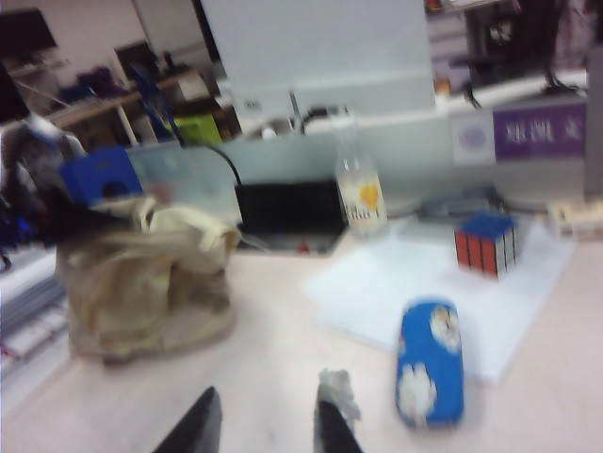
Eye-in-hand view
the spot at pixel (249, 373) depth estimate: 51 cm
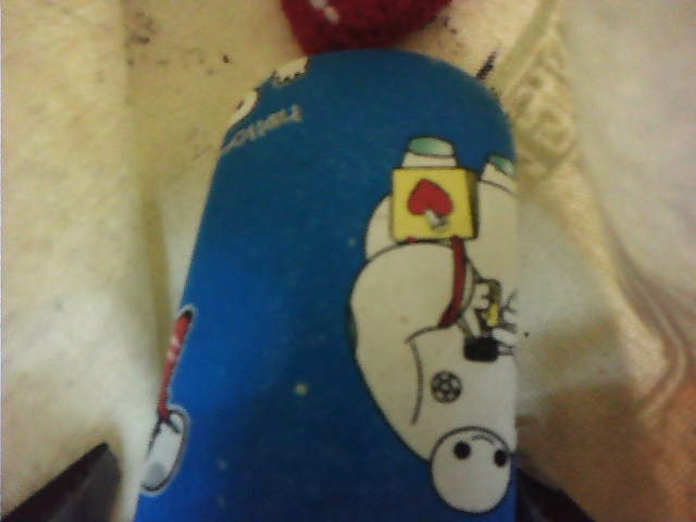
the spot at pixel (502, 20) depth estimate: 12 cm
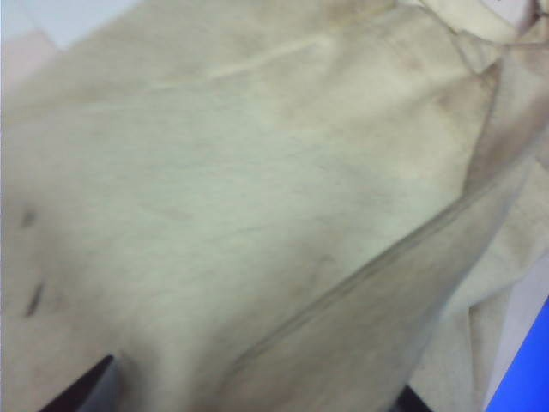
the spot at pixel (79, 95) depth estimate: 19 cm
